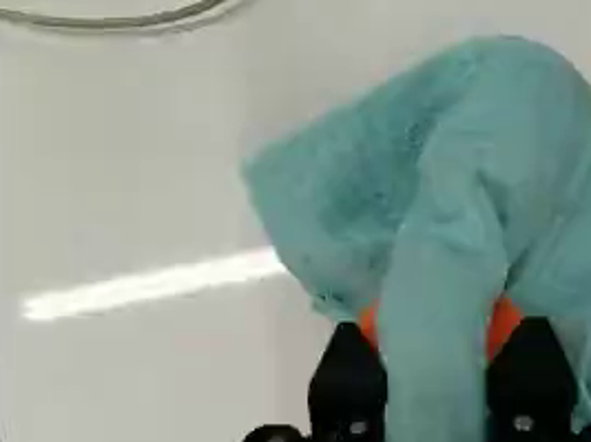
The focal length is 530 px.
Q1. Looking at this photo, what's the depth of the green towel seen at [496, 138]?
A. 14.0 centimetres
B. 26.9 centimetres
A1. A. 14.0 centimetres

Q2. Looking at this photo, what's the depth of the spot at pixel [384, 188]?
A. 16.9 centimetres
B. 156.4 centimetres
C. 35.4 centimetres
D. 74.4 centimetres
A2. A. 16.9 centimetres

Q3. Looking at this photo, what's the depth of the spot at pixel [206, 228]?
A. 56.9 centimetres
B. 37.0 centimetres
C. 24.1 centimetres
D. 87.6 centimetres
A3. C. 24.1 centimetres

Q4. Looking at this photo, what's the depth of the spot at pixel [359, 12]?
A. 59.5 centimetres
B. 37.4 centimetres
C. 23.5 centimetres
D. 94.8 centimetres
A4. C. 23.5 centimetres

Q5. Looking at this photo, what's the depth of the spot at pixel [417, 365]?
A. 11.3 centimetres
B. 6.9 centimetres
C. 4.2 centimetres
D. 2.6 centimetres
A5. A. 11.3 centimetres

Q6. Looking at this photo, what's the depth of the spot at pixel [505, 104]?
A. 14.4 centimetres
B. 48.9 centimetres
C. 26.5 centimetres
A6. A. 14.4 centimetres

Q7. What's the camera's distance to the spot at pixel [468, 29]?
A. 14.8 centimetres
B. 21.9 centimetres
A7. B. 21.9 centimetres

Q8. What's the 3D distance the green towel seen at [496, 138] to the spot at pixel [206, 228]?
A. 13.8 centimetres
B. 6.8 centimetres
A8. A. 13.8 centimetres

